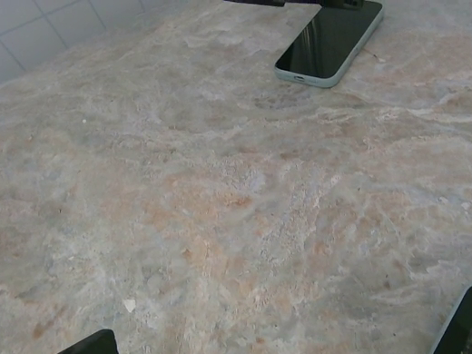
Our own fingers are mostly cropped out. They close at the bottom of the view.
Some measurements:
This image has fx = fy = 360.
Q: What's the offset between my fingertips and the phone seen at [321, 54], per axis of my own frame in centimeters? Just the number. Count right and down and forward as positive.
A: [+3.4, -6.5, +34.5]
